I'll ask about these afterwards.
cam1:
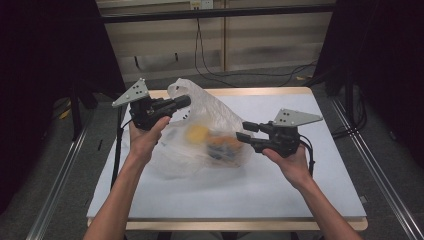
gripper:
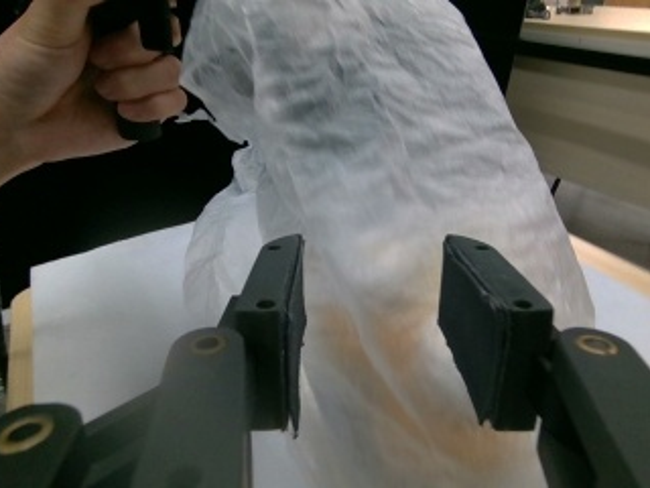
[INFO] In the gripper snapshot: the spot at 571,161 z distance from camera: 151 cm
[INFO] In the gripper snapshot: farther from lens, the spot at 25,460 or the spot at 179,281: The spot at 179,281
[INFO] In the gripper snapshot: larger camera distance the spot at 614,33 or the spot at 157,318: The spot at 614,33
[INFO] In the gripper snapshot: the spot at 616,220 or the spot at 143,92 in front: The spot at 143,92
